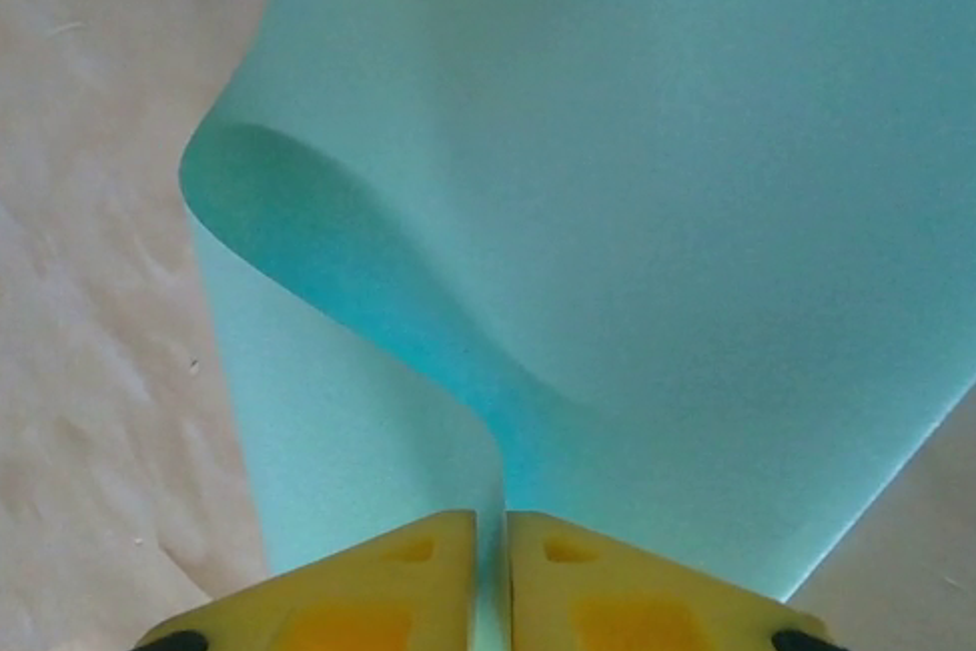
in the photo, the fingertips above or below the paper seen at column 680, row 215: below
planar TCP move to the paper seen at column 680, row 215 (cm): right 2.1 / up 3.8
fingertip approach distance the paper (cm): 1.2
